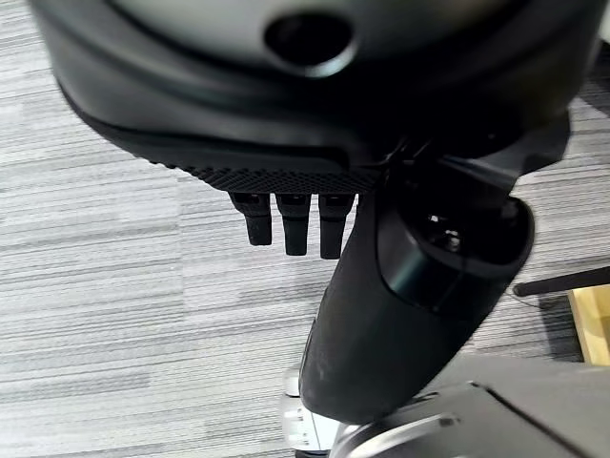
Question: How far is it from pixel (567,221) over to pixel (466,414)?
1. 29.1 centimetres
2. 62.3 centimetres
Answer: 2. 62.3 centimetres

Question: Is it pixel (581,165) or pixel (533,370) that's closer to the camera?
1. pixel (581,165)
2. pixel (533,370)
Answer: 2. pixel (533,370)

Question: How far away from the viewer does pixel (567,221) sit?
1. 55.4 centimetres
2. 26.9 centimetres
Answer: 1. 55.4 centimetres

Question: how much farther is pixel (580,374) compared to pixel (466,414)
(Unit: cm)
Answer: 2.9 centimetres

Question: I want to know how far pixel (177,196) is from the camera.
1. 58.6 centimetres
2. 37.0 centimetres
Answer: 1. 58.6 centimetres

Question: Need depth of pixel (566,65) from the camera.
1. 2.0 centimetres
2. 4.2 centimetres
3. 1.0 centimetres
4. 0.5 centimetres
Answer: 2. 4.2 centimetres

